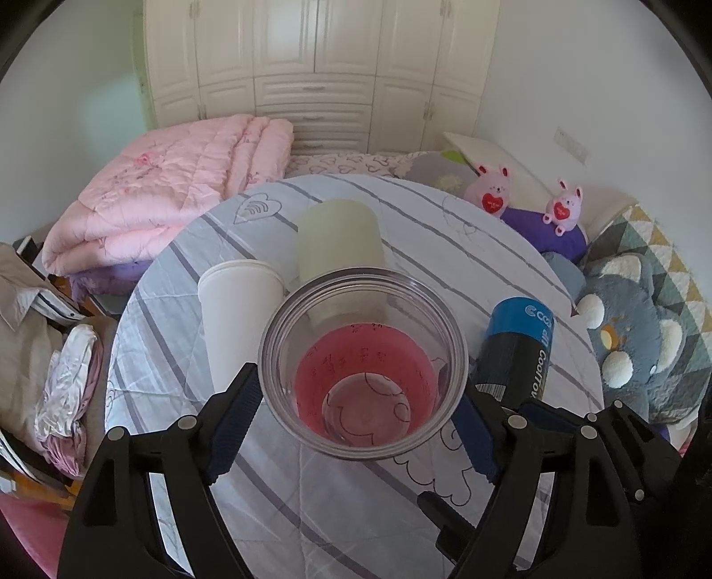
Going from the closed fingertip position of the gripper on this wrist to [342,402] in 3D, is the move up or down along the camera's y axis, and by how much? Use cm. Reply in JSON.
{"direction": "down", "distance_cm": 4.8}

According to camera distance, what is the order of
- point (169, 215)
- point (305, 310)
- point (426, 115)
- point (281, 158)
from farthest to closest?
point (426, 115), point (281, 158), point (169, 215), point (305, 310)

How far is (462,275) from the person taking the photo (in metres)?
0.291

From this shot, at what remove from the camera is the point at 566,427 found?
103mm

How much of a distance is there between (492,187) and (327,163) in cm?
100.3

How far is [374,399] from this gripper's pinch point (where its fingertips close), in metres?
0.086

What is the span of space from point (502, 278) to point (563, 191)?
632 millimetres

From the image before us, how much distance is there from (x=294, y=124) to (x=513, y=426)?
196.4cm

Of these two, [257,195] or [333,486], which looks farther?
[257,195]

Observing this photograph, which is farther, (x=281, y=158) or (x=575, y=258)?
(x=281, y=158)

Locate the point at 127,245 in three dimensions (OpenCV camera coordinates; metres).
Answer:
(-0.694, -0.150, 0.641)

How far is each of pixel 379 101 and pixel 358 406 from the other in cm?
190.2

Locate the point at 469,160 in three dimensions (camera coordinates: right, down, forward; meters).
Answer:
(0.601, -0.668, 1.169)

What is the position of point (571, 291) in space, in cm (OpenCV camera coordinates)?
(61.6, -0.4, 58.0)

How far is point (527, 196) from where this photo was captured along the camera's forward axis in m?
0.981

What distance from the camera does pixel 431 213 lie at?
1.186 feet

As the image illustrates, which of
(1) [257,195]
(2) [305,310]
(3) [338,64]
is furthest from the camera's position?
(3) [338,64]

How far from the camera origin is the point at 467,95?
1.448 metres

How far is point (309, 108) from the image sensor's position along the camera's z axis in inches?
59.25

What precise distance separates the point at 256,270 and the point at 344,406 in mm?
120

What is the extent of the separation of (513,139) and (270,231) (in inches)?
66.14

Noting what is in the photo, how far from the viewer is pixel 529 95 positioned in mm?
995

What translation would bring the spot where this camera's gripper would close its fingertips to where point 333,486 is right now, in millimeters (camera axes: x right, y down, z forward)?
(-11, 98, 25)

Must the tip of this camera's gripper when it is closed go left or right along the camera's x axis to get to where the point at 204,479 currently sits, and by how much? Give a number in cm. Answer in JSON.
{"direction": "left", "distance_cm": 3.7}

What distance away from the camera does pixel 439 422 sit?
0.079 m

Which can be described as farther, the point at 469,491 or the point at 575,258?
the point at 575,258

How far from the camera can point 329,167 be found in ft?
4.262
